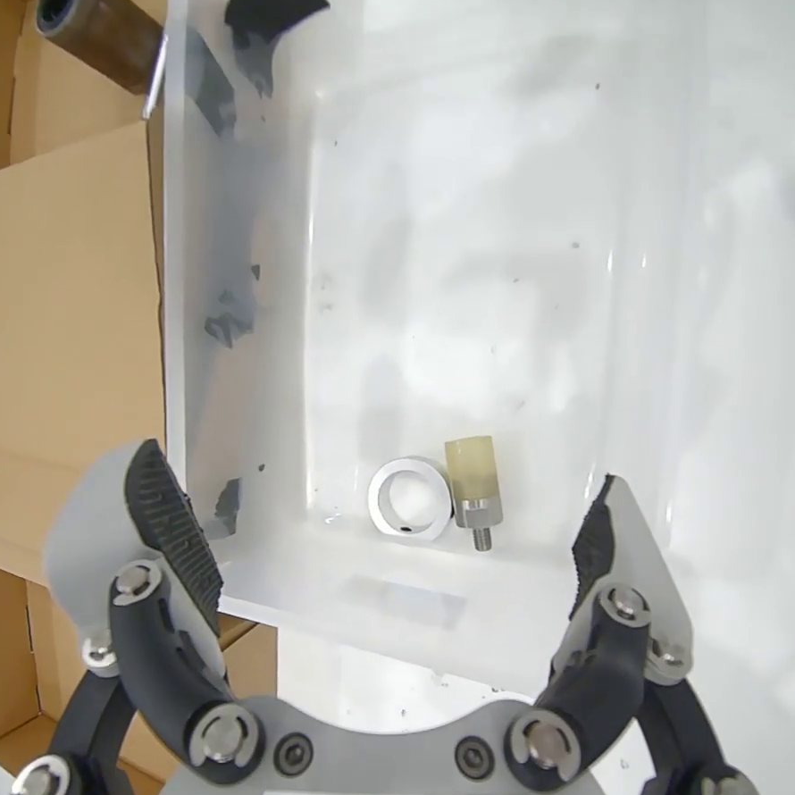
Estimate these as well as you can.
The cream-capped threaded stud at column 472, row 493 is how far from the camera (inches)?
8.6
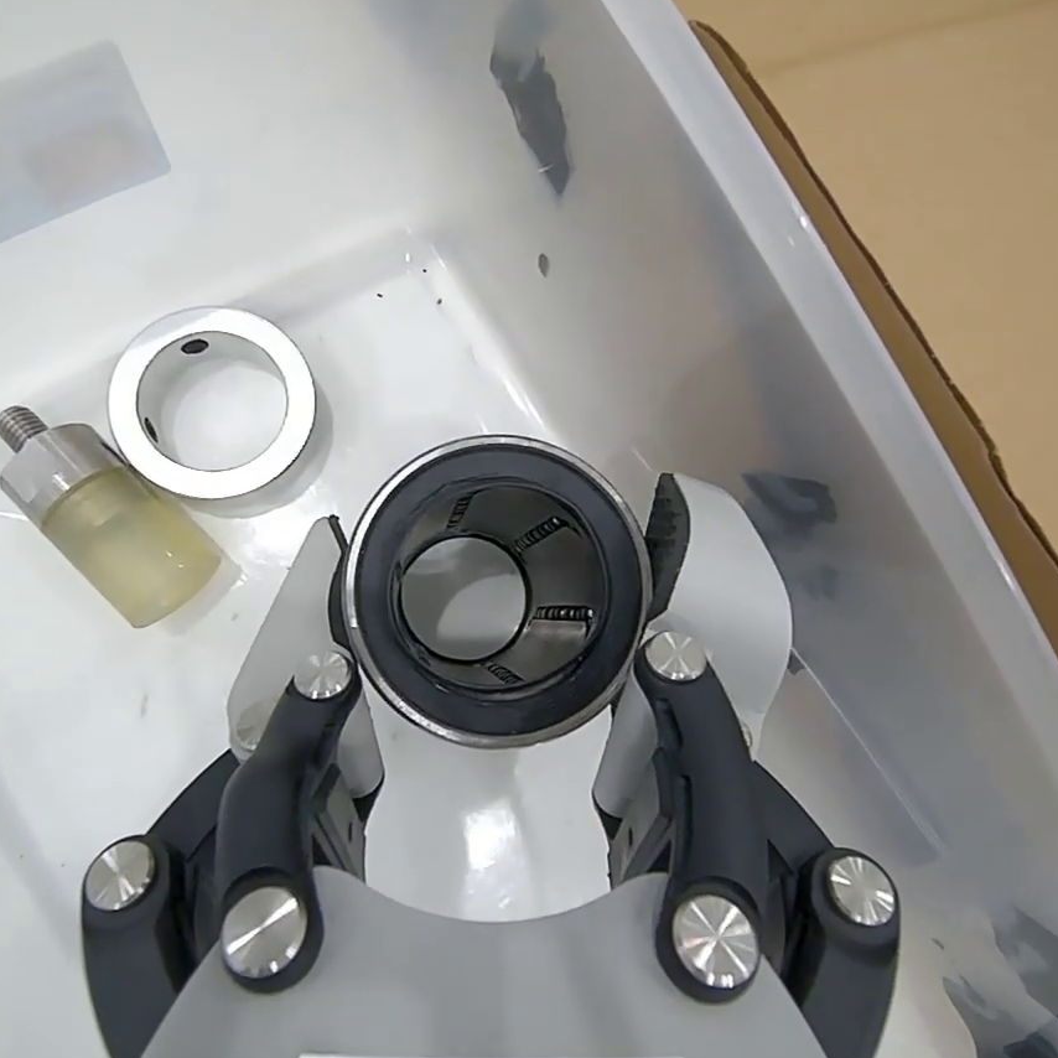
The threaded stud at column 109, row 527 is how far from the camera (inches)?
5.4
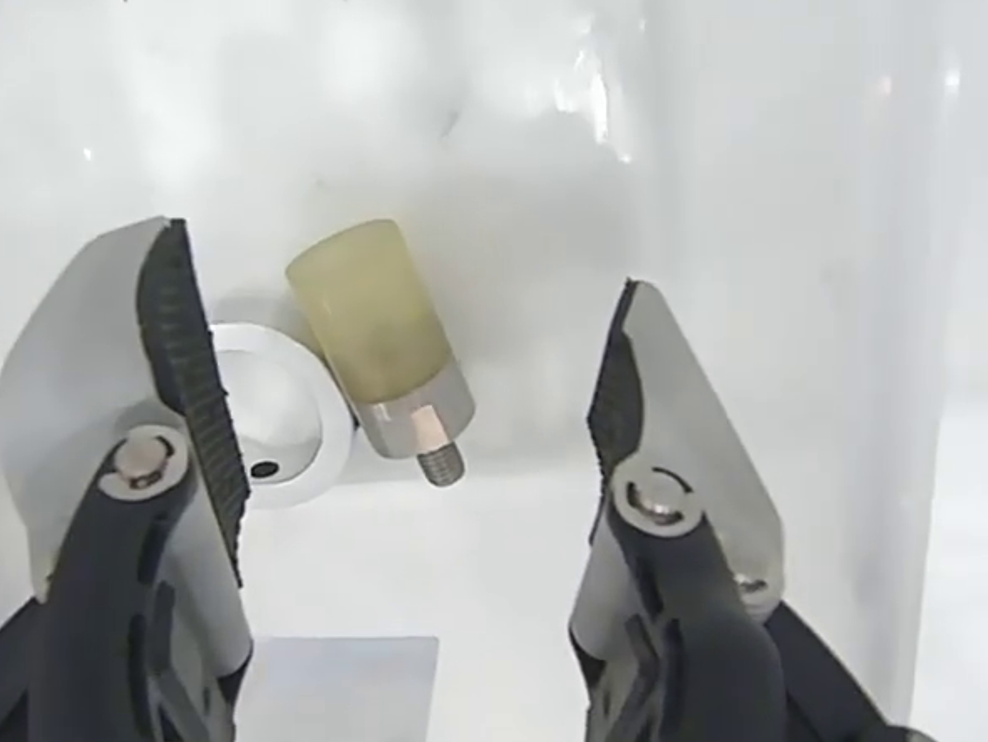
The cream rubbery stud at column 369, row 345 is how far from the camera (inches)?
6.7
